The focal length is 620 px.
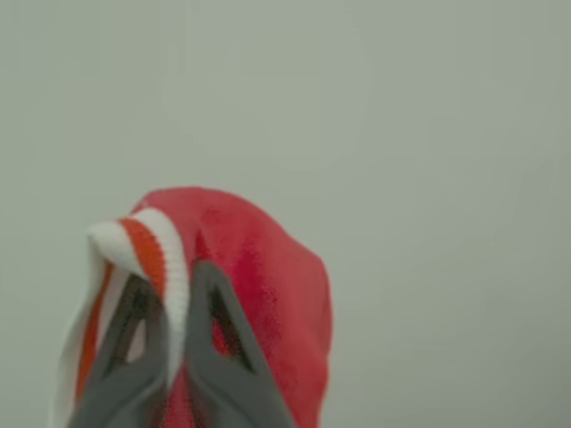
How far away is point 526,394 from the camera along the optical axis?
54.9 centimetres

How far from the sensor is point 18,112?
16.18 inches

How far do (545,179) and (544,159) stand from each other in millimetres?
16

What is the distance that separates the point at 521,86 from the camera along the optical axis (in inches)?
17.07

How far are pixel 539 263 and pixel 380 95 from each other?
0.18 m

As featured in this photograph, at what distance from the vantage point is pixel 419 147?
442mm

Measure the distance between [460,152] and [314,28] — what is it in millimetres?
133

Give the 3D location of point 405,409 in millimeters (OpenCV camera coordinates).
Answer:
(96, 162, 542)

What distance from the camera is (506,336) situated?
1.722ft

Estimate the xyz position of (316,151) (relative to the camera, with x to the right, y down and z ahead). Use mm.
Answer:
(20, -43, 437)

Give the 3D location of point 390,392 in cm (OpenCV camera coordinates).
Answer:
(8.2, 14.5, 53.2)

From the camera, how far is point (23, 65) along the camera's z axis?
15.63 inches

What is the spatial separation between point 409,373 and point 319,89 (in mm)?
248

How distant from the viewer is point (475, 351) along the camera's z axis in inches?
20.80

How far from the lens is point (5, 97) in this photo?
40.6 centimetres

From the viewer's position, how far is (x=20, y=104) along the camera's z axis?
0.41 m
